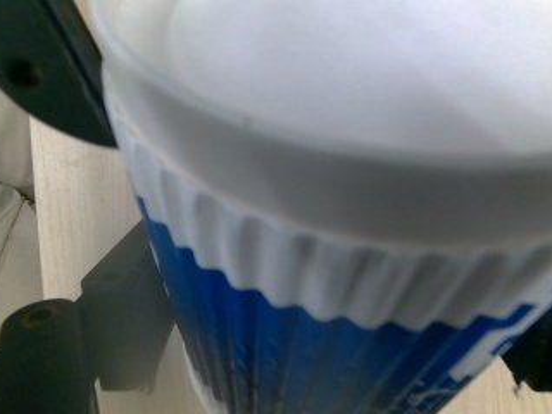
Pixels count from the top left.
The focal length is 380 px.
1. Is point (399, 395) in excess of 5.3 inches from the lens? (Y/N)
N
2. Let me know whether point (504, 376) is farther from the camera than 14 inches. (Y/N)
N
3. please estimate depth for point (551, 376)
(Unit: inches)
approximately 2.9 inches
4. Compute the depth of point (119, 283) in camera coordinates. (Unit: inches)
approximately 2.6 inches
5. Please tell me whether point (106, 228) or point (157, 294) is farther from the camera.
point (106, 228)
6. point (247, 375) further than 6 inches from cam
(Y/N)
N
